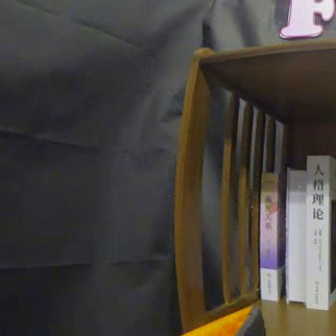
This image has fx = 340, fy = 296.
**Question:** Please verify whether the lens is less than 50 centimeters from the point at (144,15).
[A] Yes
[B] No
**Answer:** B

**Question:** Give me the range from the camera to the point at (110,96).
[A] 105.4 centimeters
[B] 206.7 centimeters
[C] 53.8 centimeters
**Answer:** A

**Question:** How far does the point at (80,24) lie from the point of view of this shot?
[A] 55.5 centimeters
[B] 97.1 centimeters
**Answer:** B

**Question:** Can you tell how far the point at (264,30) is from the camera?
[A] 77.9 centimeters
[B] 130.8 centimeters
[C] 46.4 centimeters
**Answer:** B

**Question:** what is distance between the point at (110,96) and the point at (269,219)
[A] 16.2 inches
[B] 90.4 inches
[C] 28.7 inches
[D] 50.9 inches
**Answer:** C

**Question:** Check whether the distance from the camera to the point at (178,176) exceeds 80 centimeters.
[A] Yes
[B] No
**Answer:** B

